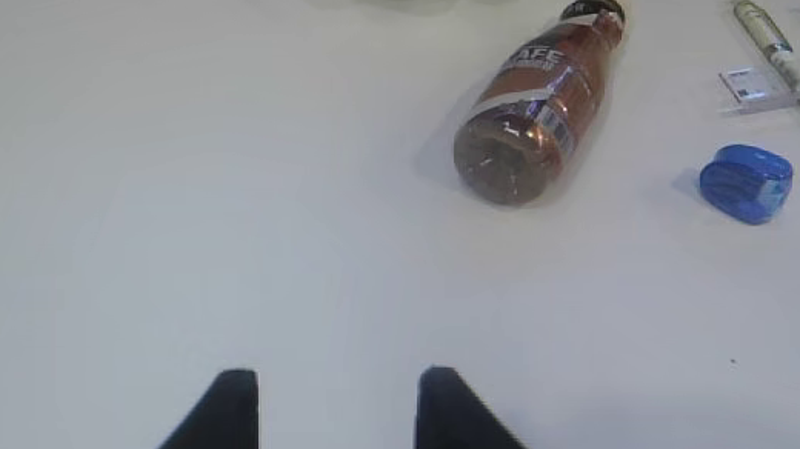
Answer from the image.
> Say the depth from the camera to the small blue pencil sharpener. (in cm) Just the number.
38.9
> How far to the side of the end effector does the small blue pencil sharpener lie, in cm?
21.2 right
